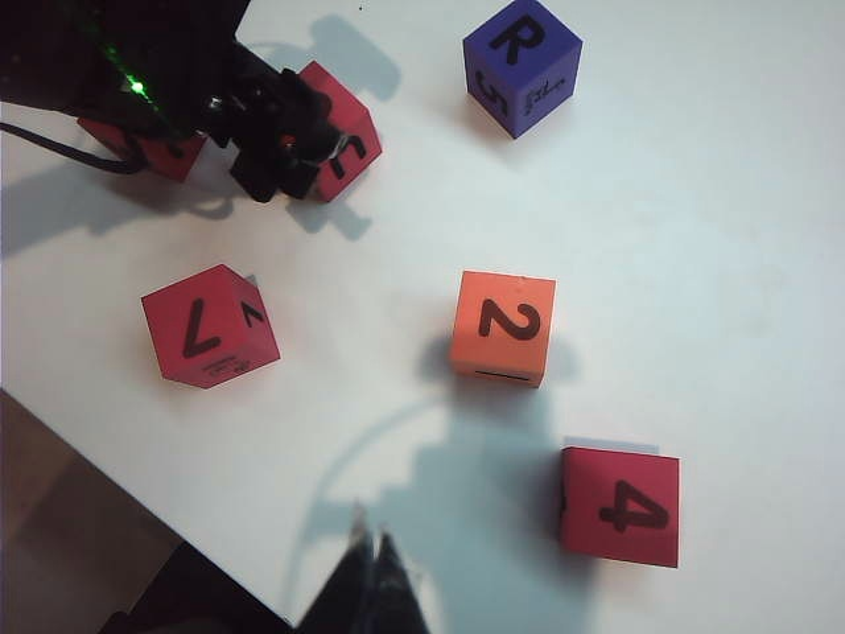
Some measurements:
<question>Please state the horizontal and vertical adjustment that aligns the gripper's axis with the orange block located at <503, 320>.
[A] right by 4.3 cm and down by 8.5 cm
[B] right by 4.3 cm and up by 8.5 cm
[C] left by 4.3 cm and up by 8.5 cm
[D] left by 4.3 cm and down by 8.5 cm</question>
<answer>[A] right by 4.3 cm and down by 8.5 cm</answer>
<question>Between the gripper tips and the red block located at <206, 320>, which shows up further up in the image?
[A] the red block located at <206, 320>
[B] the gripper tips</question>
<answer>[A] the red block located at <206, 320></answer>
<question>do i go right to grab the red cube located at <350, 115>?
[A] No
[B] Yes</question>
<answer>[A] No</answer>
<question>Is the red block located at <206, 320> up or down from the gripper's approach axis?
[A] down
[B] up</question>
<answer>[A] down</answer>
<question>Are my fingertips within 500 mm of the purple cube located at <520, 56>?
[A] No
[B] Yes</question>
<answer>[B] Yes</answer>
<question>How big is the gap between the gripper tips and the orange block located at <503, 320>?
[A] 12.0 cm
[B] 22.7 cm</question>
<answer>[B] 22.7 cm</answer>
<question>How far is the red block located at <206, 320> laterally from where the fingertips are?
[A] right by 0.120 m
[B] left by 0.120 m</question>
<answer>[B] left by 0.120 m</answer>
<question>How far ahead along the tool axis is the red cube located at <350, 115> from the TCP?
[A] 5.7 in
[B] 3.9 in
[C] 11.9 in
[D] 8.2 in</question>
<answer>[C] 11.9 in</answer>
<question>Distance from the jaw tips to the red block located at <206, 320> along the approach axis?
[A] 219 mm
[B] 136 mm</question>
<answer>[A] 219 mm</answer>
